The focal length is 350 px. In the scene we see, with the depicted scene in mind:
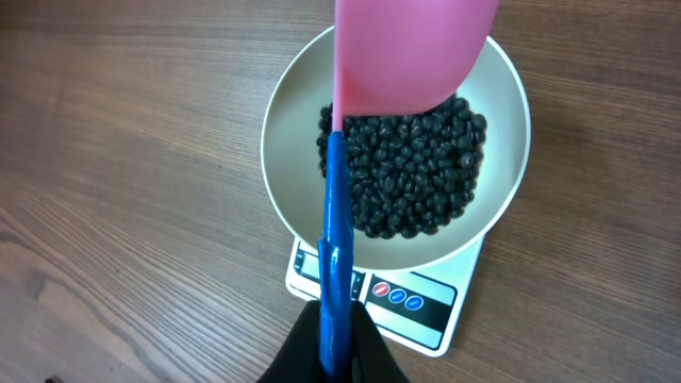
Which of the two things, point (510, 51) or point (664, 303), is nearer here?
point (664, 303)

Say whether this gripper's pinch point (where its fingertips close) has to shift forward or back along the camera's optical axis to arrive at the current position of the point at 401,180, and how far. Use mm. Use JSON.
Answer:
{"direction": "forward", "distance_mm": 150}

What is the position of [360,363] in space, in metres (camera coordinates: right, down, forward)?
(0.004, 0.031, 0.061)

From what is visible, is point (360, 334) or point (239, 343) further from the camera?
point (239, 343)

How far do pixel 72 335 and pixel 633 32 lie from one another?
0.681m

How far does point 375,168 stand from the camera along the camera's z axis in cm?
25.5

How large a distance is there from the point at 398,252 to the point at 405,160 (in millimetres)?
65

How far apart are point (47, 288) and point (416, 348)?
1.685 ft

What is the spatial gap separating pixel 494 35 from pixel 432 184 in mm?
149

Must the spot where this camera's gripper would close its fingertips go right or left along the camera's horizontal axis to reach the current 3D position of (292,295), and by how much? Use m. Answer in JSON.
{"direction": "left", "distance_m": 0.044}

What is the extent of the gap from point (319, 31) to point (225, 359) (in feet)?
1.170

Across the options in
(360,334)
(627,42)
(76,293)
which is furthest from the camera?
(76,293)

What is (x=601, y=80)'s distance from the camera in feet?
0.851

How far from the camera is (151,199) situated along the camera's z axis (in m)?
0.419

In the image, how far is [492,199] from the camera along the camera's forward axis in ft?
0.691

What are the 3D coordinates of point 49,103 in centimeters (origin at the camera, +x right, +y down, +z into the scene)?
(-43.0, -13.1, 51.0)

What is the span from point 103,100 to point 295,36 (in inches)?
11.64

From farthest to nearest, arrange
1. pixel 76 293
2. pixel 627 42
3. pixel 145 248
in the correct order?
pixel 76 293, pixel 145 248, pixel 627 42

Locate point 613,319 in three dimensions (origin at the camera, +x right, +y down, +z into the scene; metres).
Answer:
(0.199, 0.093, 0.246)

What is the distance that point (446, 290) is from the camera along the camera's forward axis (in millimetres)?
267

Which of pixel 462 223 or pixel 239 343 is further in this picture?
pixel 239 343

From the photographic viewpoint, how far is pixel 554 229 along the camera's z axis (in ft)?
0.863

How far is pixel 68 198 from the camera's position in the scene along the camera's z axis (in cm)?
47.7

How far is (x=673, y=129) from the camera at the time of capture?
0.793 feet

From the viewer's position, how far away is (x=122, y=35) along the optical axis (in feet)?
1.517

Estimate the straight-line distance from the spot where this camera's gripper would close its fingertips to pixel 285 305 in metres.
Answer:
0.265

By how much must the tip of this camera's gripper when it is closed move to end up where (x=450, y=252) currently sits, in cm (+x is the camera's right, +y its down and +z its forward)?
(6.3, -0.1, 9.7)
